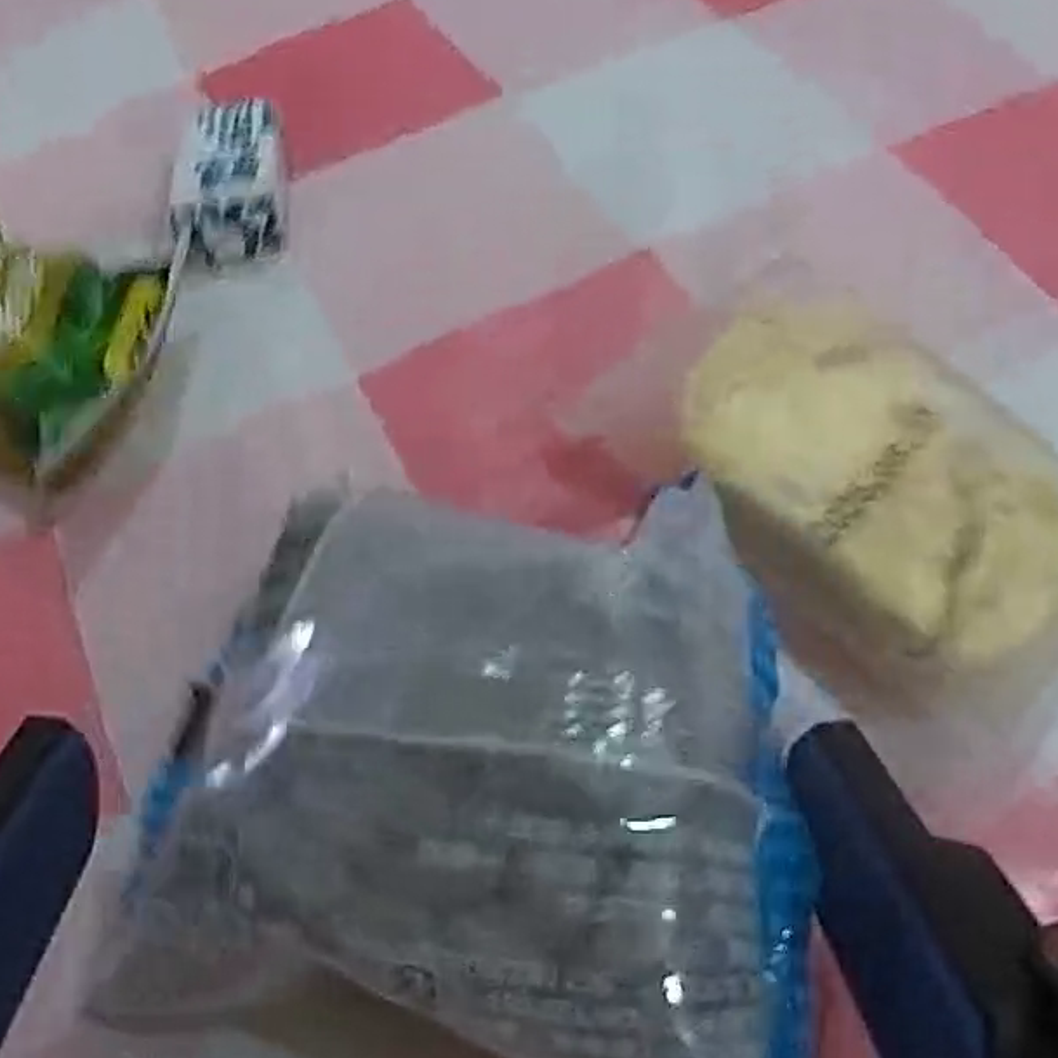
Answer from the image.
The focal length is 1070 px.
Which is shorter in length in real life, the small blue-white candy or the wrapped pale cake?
small blue-white candy

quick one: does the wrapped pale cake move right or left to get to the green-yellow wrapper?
left

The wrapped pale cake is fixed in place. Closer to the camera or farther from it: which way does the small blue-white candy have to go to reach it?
closer

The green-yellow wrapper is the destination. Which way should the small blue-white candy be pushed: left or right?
left

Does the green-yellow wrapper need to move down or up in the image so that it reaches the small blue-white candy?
up

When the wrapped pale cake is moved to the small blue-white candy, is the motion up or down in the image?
up

